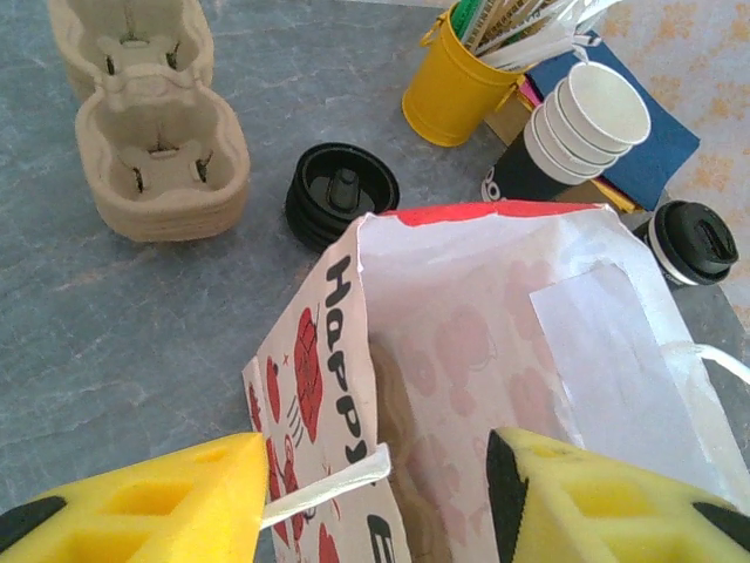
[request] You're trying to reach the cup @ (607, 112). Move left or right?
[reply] Right
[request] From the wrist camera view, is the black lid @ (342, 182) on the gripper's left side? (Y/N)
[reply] Y
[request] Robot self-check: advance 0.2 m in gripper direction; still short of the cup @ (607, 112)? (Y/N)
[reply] Y
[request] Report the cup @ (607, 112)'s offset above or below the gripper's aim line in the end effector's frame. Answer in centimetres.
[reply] Up: 3.3 cm
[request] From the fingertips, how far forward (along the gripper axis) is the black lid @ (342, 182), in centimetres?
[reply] 32.9 cm
